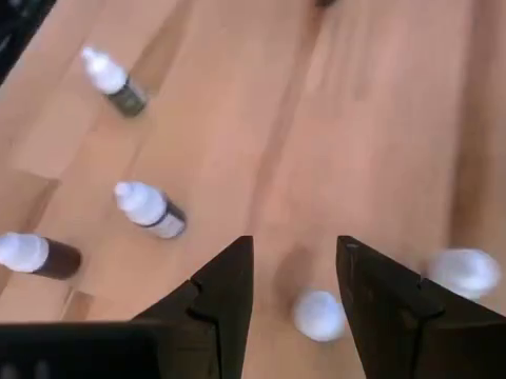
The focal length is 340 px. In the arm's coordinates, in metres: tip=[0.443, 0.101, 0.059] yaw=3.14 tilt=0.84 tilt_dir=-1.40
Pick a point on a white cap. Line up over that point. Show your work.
White cap: pixel (317, 311)
Going straight down, the gripper lands at: (312, 287)
Offset right in the picture ≈ 0.004 m
Offset up in the picture ≈ -0.016 m
Picture right, in the arm's axes = (cos(yaw), sin(yaw)) = (cos(3.14), sin(3.14)) = (-1.000, 0.002)
Picture up, in the arm's axes = (-sin(yaw), cos(yaw)) = (-0.002, -1.000)
Move = offset right · picture right + offset up · picture up = 0.004 · (-1.000, 0.002) + (-0.016) · (-0.002, -1.000) = (-0.004, 0.016) m
New position = tip + move = (0.443, 0.101) + (-0.004, 0.016) = (0.439, 0.117) m
Length of the move = √((-0.004)² + 0.016²) = 0.016 m
Lined up to begin with (within 0.02 m)? 0.016 < 0.02, so yes
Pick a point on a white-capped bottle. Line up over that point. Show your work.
White-capped bottle: pixel (32, 254)
Going straight down, the gripper lands at: (312, 287)
Offset right in the picture ≈ -0.127 m
Offset up in the picture ≈ 0.012 m
Picture right, in the arm's axes = (cos(yaw), sin(yaw)) = (cos(3.14), sin(3.14)) = (-1.000, 0.002)
Picture up, in the arm's axes = (-sin(yaw), cos(yaw)) = (-0.002, -1.000)
Move = offset right · picture right + offset up · picture up = -0.127 · (-1.000, 0.002) + 0.012 · (-0.002, -1.000) = (0.127, -0.012) m
New position = tip + move = (0.443, 0.101) + (0.127, -0.012) = (0.570, 0.089) m
Length of the move = √(0.127² + (-0.012)²) = 0.128 m
Lined up to begin with (within 0.02 m)? 0.128 ≥ 0.02, so no
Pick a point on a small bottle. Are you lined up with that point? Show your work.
Small bottle: pixel (151, 211)
Going straight down, the gripper lands at: (312, 287)
Offset right in the picture ≈ -0.070 m
Offset up in the picture ≈ 0.030 m
Picture right, in the arm's axes = (cos(yaw), sin(yaw)) = (cos(3.14), sin(3.14)) = (-1.000, 0.002)
Picture up, in the arm's axes = (-sin(yaw), cos(yaw)) = (-0.002, -1.000)
Move = offset right · picture right + offset up · picture up = -0.070 · (-1.000, 0.002) + 0.030 · (-0.002, -1.000) = (0.070, -0.030) m
New position = tip + move = (0.443, 0.101) + (0.070, -0.030) = (0.513, 0.071) m
Length of the move = √(0.070² + (-0.030)²) = 0.076 m
Lined up (within 0.02 m)? 0.076 ≥ 0.02, so no
